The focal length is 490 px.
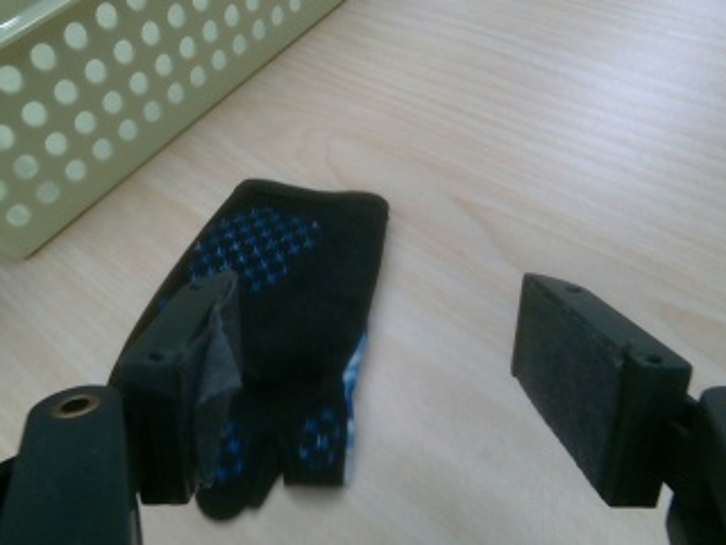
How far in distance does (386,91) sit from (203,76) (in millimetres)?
92

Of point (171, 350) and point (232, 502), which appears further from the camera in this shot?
point (232, 502)

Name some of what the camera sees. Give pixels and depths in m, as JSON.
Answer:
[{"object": "glove", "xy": [300, 266], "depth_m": 0.185}, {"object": "basket", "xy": [80, 103], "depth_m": 0.193}]

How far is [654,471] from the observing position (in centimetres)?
7.4

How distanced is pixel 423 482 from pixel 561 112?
181 mm

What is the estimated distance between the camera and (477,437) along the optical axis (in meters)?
0.16

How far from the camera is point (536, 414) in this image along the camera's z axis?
164 mm

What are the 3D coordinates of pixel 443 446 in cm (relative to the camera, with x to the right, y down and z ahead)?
(2.6, 5.6, 16.0)

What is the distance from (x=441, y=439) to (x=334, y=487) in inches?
1.47

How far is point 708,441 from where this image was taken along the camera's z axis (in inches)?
2.57

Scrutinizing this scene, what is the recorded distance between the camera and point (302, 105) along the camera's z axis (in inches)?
9.97

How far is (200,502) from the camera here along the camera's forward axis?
0.15 m

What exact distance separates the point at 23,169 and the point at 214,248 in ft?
0.27

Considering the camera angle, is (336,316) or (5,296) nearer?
(336,316)

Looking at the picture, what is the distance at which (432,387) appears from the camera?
0.560 feet

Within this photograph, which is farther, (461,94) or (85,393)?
(461,94)

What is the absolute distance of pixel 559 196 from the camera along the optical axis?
0.696 feet

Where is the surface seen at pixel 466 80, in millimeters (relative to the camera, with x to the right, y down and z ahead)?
(53, -98, 256)
